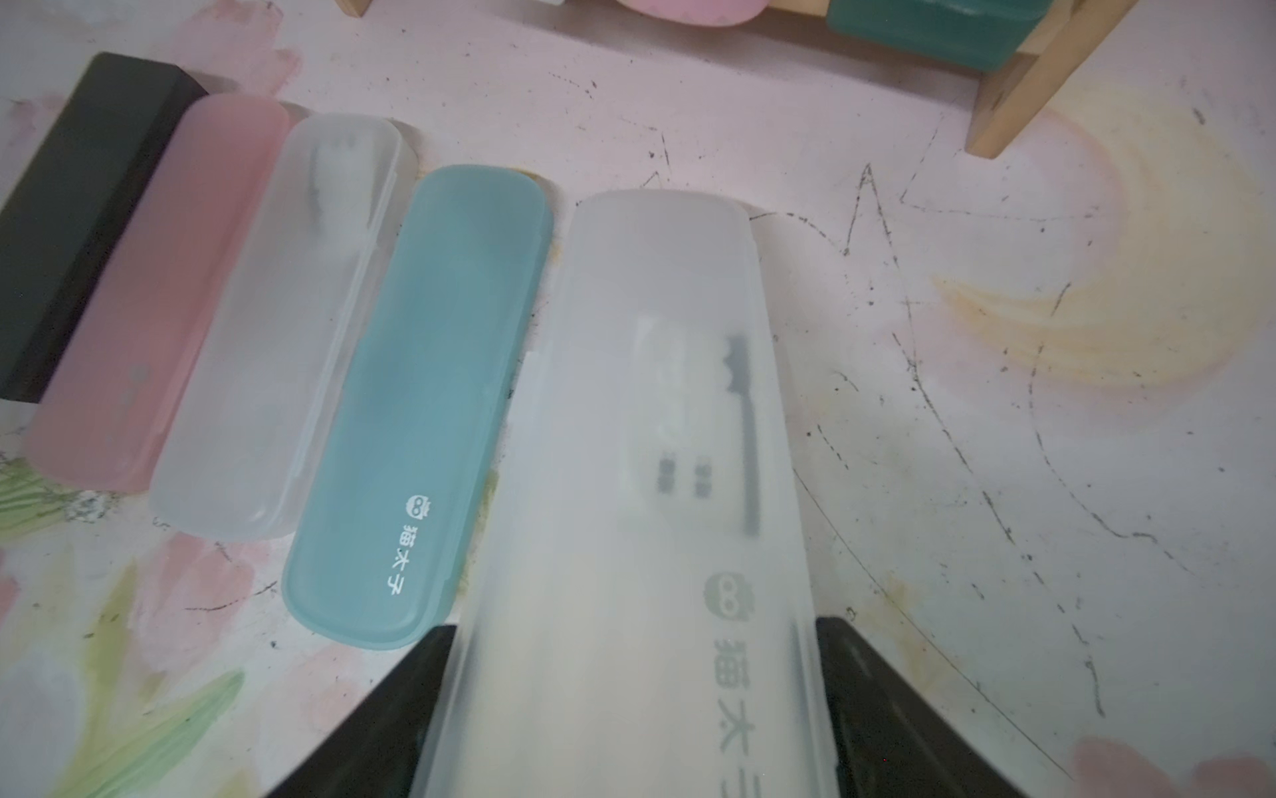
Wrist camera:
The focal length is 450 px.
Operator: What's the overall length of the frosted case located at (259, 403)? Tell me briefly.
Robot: close to 21.8cm
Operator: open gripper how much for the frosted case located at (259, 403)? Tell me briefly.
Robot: I'd estimate 7.5cm.
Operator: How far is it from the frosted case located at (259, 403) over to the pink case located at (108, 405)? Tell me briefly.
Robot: About 8.1cm, straight-line.
